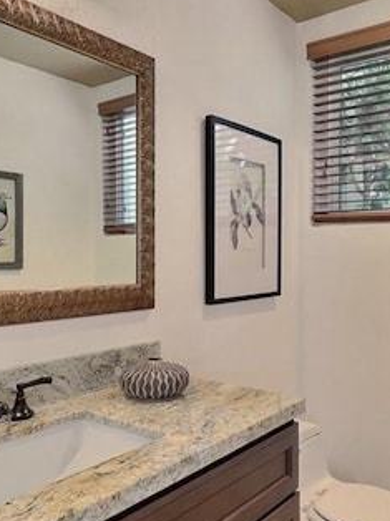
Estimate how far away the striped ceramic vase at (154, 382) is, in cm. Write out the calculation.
Endpoints: (119, 379), (189, 379)
Physical size ≈ 19.0 cm
Apparent size = 189 − 119 = 70 px
Focal length ≈ 490 px
Depth = focal length × physical size ÷ apparent size = 490 × 19.0 ÷ 70 = 133.0 cm
